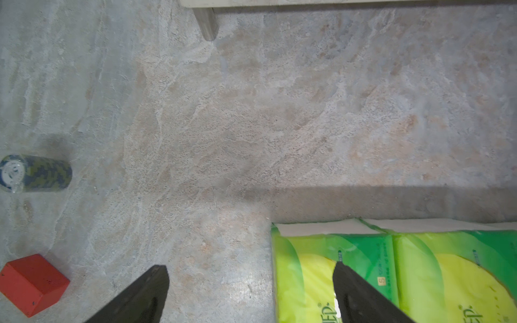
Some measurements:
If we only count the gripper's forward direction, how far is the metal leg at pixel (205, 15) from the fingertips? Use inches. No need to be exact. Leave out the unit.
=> 7
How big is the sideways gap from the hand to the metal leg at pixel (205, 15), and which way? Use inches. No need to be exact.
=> 2 to the left
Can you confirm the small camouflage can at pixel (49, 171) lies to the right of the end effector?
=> No.
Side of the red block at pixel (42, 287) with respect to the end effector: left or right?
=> left
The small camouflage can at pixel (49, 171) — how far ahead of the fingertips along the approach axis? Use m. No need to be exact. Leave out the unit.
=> 0.12
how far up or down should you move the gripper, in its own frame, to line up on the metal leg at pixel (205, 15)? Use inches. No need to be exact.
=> 5 up
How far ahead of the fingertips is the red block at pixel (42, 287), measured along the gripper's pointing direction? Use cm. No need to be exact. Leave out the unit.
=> 6
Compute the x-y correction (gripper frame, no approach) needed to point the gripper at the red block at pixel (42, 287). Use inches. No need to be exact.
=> 9 to the left, 4 down
